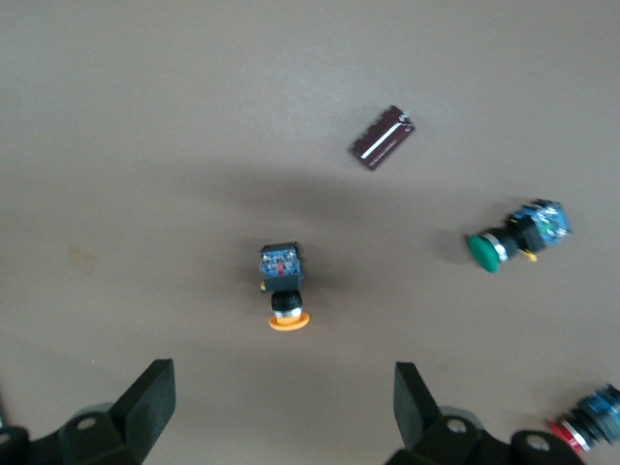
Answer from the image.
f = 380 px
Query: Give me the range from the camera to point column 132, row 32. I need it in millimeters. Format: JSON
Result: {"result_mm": 325}
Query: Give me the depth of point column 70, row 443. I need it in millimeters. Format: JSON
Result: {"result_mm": 99}
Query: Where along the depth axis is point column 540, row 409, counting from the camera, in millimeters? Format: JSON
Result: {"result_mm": 397}
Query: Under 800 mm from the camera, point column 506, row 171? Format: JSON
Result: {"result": true}
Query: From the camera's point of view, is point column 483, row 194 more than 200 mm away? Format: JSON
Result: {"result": true}
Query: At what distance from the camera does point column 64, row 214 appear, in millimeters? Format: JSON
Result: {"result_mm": 366}
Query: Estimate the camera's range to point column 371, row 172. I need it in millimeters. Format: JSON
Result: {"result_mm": 345}
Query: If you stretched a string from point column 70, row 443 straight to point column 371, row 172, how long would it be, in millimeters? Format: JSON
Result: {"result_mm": 296}
